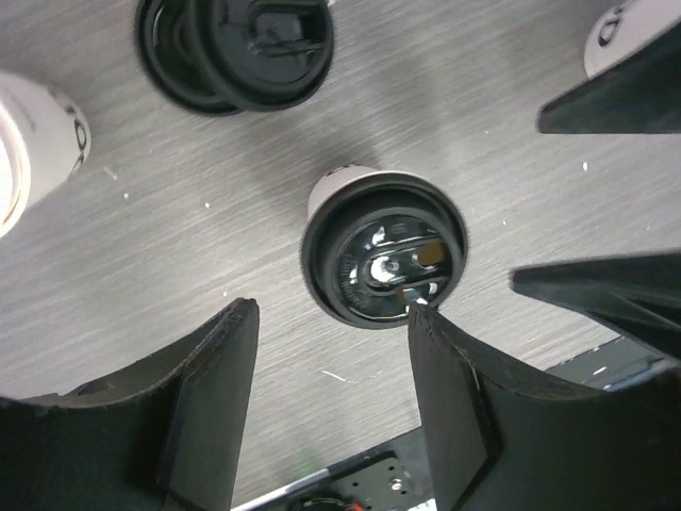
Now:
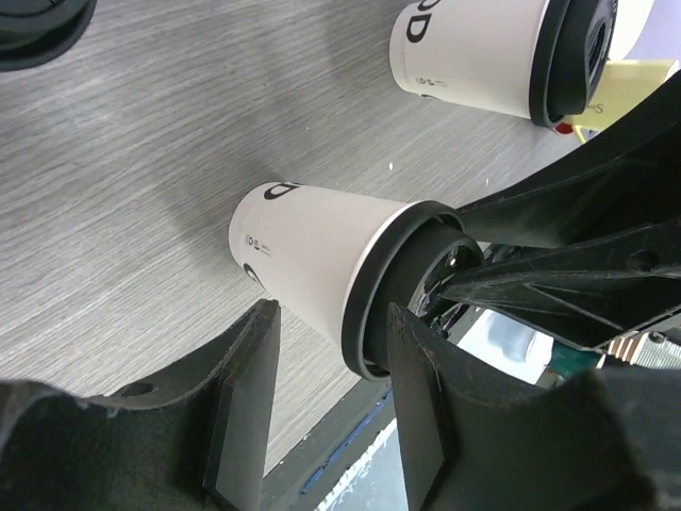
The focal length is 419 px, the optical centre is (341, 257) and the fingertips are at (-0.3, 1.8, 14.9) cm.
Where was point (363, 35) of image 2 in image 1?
[551, 48]
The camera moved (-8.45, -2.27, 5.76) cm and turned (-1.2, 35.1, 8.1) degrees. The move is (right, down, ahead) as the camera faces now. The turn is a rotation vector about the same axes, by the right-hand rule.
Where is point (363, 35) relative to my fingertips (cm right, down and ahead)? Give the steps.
Match in image 1: (551, 48)
Lens distortion: small
Without the rotation = (551, 48) rotated by (1.2, -35.1, -8.1) degrees = (251, 46)
Shift in x = 251 − 363 = -112 px
Pixels from centre = 251 − 341 = -90 px
Depth = (focal length × move right − pixels from centre × move ahead) / shift = (419 × (-8.45) − (-90) × 5.76) / (-112) = (-3540.55 − (-518.4)) / (-112) = -3022.15 / (-112) = 27.0 cm
Right of the camera = (x − centre x) × depth / focal length = (363 − 341) × 27.0 / 419 = 1.4 cm
Down from the camera = (y − centre y) × depth / focal length = (35 − 257) × 27.0 / 419 = -14.3 cm
From the fingertips = (right, down, depth) − fingertips = (1.4, -14.3, 27.0) − (-0.3, 1.8, 14.9) = (1.7, -16.1, 12.1) cm
Between the fingers? no
